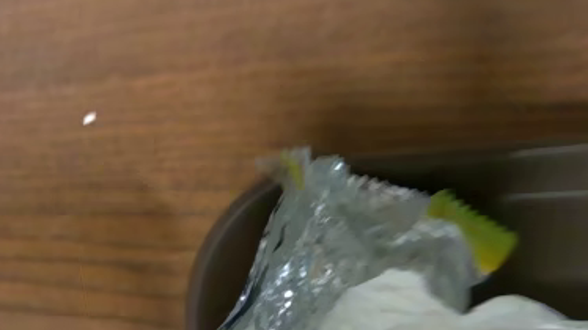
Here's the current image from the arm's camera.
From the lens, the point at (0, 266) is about 20.5 centimetres away.
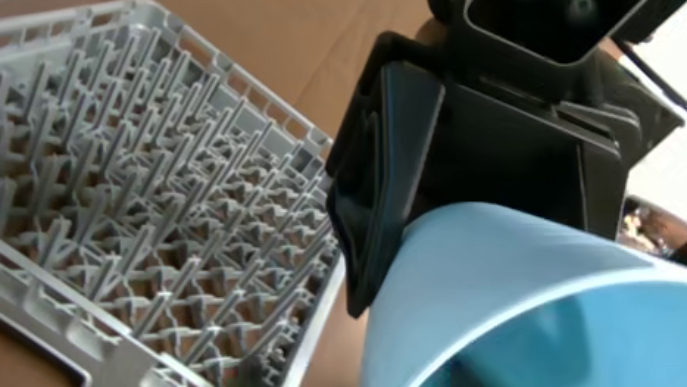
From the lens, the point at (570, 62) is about 15.3 centimetres away.
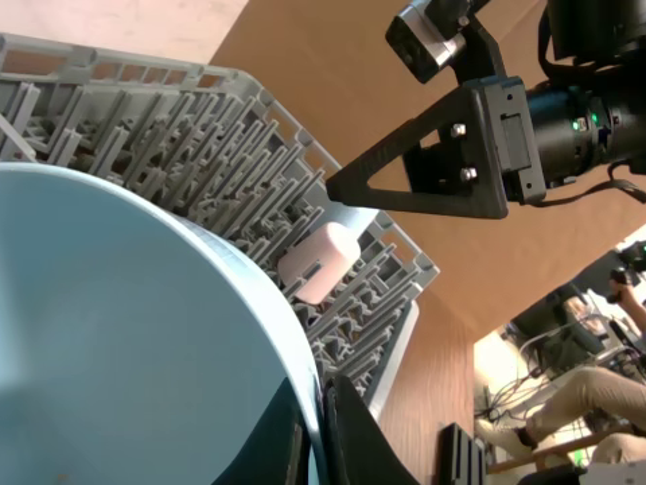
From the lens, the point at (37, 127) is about 43.1 centimetres away.
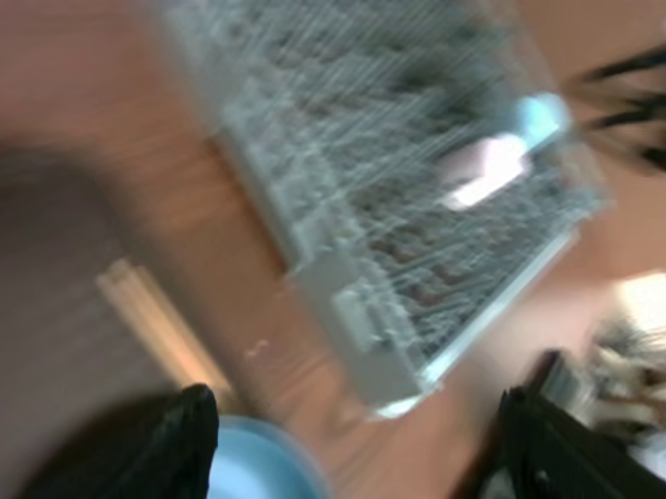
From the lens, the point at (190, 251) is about 39.2 centimetres away.
